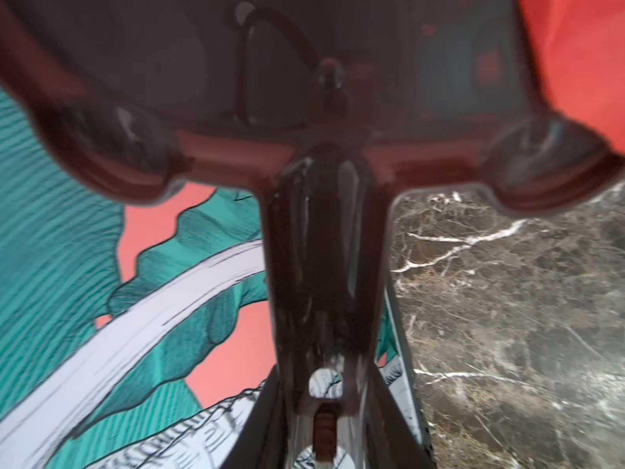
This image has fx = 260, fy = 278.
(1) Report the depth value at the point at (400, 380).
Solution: approximately 20.1 inches
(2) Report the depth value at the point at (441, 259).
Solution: approximately 14.6 inches
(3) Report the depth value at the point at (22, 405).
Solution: approximately 9.1 inches
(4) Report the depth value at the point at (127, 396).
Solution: approximately 10.6 inches
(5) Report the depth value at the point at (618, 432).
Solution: approximately 10.3 inches
